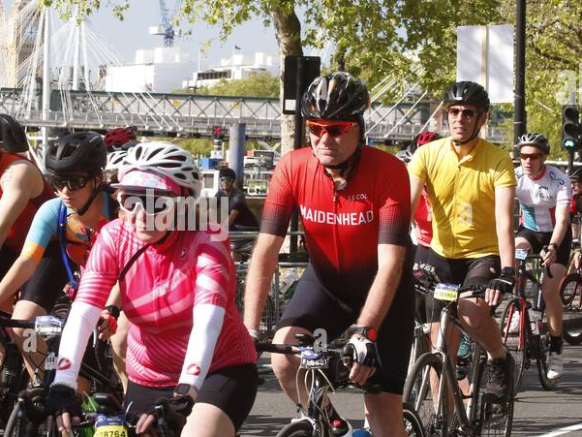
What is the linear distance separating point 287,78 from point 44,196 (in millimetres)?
8450

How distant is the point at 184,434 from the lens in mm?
4892

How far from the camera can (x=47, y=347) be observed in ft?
25.9

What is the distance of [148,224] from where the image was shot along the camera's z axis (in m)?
5.14

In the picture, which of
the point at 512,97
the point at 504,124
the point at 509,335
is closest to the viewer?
the point at 509,335

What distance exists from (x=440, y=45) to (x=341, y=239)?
19783mm

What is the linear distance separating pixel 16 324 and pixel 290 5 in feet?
57.5

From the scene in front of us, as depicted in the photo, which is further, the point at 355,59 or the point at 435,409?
the point at 355,59

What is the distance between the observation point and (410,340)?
6.56 meters

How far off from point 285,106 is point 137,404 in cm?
1286

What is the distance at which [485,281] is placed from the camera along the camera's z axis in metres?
8.88

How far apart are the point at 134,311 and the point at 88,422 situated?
793 mm

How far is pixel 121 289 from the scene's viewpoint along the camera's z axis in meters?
5.32

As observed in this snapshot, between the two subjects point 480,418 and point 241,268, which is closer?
point 480,418

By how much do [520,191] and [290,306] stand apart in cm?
836

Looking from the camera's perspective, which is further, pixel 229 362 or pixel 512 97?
pixel 512 97

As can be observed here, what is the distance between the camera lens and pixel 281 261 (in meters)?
14.7

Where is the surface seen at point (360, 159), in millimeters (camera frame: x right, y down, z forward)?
(298, -254, 6543)

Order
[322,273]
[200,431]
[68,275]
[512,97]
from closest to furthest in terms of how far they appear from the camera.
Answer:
[200,431]
[322,273]
[68,275]
[512,97]

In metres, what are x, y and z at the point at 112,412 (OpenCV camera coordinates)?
(-0.54, 0.58, 4.50)

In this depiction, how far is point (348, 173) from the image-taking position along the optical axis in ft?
21.4

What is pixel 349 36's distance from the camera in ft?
79.5

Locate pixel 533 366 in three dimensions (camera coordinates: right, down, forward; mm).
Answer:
(2312, 1422, 14629)
